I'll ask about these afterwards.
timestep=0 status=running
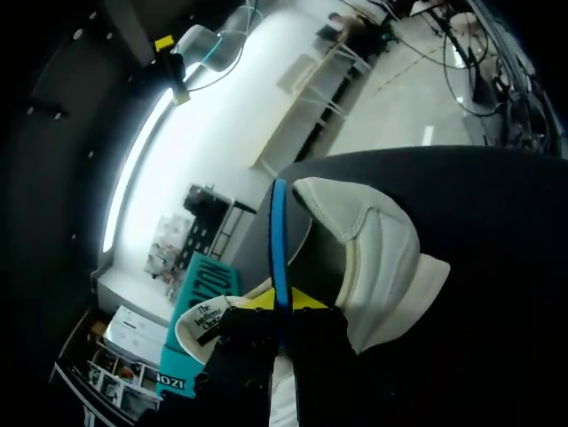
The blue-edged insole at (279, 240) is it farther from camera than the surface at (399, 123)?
no
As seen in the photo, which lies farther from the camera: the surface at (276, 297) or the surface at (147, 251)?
the surface at (147, 251)
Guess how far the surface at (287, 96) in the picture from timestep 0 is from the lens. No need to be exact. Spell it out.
two hundred seventy-one centimetres
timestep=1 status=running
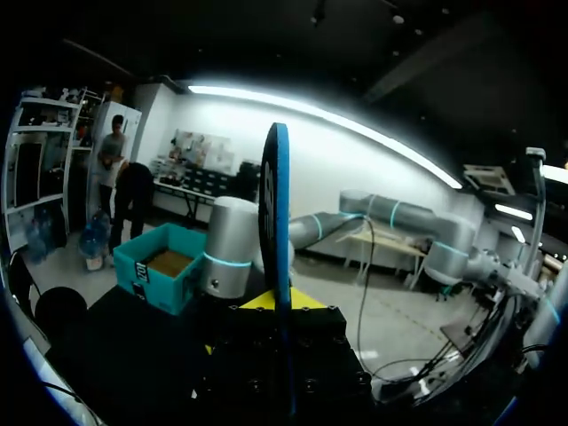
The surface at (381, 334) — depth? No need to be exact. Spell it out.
one hundred sixty-three centimetres
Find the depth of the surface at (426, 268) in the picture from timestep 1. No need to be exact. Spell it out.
thirty-eight centimetres
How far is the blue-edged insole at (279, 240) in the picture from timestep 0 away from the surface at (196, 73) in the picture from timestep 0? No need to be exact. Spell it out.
three hundred sixty-seven centimetres
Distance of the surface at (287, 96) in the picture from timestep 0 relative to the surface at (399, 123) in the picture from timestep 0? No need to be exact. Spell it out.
two hundred ten centimetres
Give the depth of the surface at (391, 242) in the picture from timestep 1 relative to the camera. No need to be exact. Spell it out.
three hundred four centimetres
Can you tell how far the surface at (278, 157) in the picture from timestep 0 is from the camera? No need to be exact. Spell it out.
two hundred ninety-four centimetres
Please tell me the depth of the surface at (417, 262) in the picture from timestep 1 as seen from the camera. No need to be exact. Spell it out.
two hundred ninety-nine centimetres
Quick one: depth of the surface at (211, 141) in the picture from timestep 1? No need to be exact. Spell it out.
two hundred ninety-four centimetres
